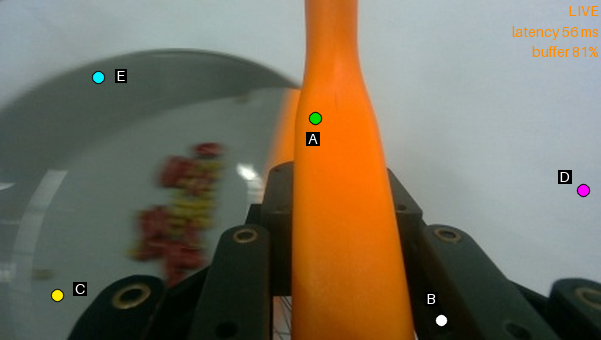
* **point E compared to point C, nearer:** point C
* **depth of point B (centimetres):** 6.2
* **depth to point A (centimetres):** 8.6
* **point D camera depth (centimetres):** 12.9
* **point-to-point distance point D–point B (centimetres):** 11.5
